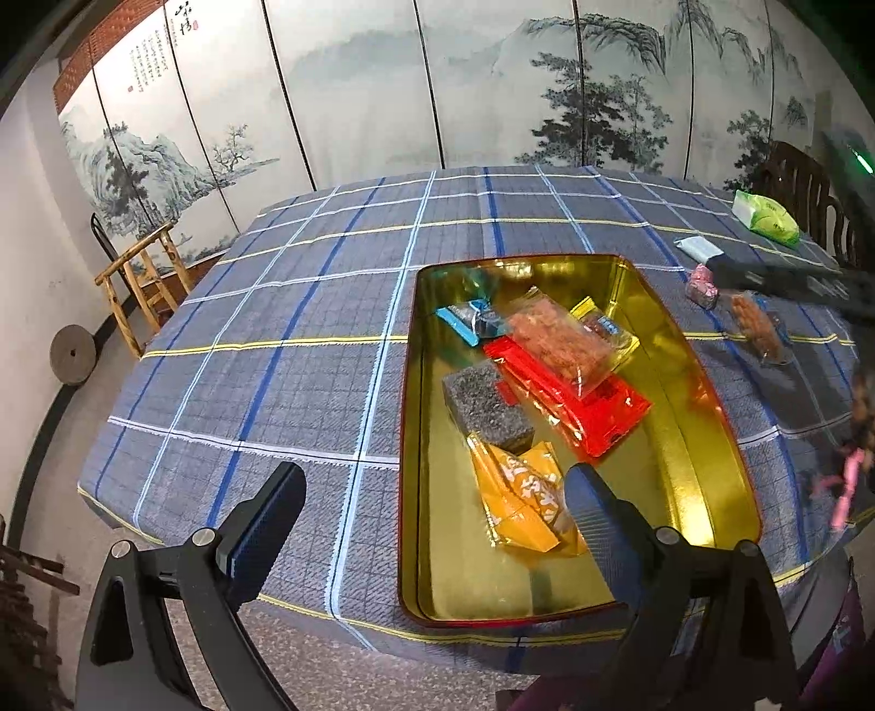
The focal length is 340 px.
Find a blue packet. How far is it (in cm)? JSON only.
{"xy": [475, 319], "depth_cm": 24.5}
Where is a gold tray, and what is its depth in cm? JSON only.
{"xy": [678, 465], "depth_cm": 16.8}
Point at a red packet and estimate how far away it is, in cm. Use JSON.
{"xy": [600, 418], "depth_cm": 18.8}
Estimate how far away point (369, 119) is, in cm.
89.9
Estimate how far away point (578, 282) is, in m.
0.26
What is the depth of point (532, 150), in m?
0.94
